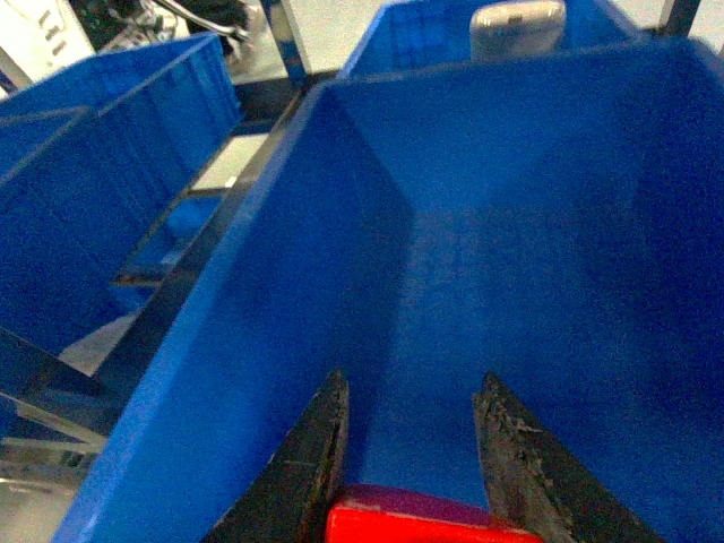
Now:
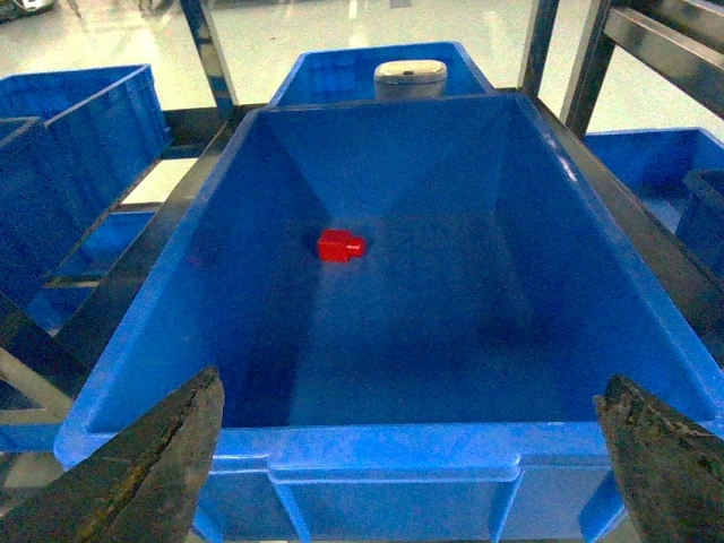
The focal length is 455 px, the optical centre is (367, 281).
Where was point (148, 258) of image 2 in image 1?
[205, 265]
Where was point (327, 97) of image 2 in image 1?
[411, 59]
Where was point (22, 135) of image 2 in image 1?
[73, 128]
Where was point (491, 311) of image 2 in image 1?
[633, 355]
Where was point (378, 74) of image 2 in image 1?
[475, 23]
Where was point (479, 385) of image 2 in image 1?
[618, 473]
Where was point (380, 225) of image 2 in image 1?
[476, 222]
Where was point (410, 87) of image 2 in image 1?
[516, 39]
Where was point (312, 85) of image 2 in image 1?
[394, 44]
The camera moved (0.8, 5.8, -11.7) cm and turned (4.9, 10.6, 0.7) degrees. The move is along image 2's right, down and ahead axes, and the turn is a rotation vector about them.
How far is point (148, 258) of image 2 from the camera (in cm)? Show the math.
Same point in image 1: (205, 265)
Lens distortion: small
Corrected for the turn = (205, 265) rotated by (-4.9, -10.6, -0.7) degrees = (102, 307)
Shift in y = 307 − 258 = 49 px
Pixels from centre = 307 − 281 = 26 px
Depth = (focal length × move down − pixels from centre × move ahead) / shift = (455 × 5.8 − 26 × (-11.7)) / 49 = (2639 − (-304.2)) / 49 = 2943.2 / 49 = 60.1 cm
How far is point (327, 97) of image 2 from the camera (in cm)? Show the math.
Same point in image 1: (411, 59)
Lens distortion: small
Corrected for the turn = (411, 59) rotated by (-4.9, -10.6, -0.7) degrees = (324, 105)
Shift in y = 105 − 97 = 8 px, too small to triangulate
Depth by eye ≈ 95.3 cm
